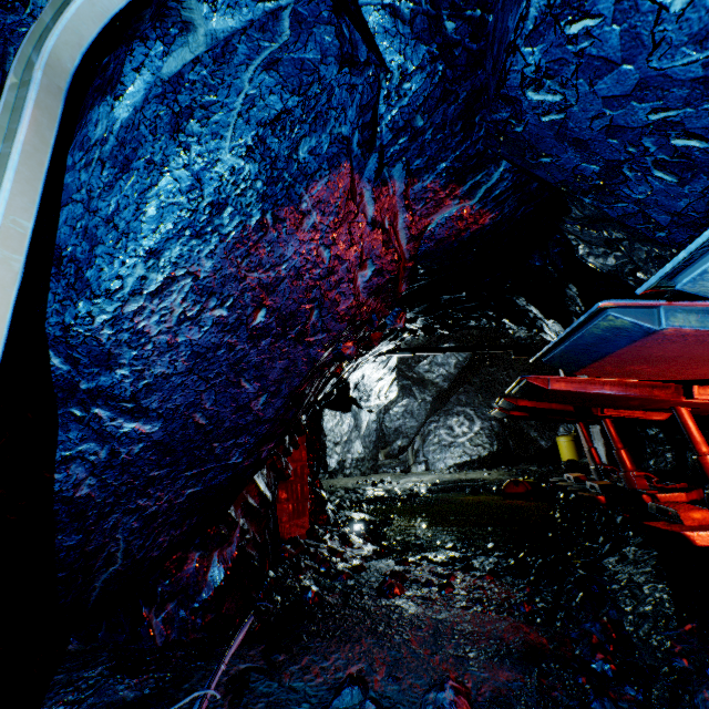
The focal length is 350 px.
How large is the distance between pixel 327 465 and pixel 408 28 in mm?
13572

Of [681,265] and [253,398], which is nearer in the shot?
[681,265]

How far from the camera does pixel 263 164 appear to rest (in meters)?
1.64

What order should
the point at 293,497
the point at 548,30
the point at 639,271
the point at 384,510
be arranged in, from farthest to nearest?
the point at 384,510
the point at 293,497
the point at 639,271
the point at 548,30

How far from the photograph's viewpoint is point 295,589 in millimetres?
4090

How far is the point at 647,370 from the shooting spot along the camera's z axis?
130 inches

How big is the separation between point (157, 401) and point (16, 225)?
107 centimetres

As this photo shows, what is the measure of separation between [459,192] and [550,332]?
14.1ft

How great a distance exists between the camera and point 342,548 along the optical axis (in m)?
5.44

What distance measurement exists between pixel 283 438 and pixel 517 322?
464 centimetres

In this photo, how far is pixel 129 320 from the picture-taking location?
5.64 ft

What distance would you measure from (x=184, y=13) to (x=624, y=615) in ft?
16.4

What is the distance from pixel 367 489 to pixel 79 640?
9123 millimetres

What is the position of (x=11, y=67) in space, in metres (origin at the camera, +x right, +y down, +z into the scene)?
(-1.48, -1.24, 1.54)

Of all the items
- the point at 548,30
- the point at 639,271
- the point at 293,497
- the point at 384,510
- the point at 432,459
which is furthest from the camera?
the point at 432,459

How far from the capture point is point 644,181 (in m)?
1.32

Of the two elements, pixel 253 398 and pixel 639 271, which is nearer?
pixel 253 398

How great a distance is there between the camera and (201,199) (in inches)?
62.3

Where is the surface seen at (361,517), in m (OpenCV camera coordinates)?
(0.15, 3.41, 7.39)

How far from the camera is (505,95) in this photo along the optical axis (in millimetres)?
1291

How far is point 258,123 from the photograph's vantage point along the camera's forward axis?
156 cm

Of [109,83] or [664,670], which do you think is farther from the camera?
[664,670]

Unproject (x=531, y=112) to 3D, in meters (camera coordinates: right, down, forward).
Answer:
(0.65, -0.89, 1.30)
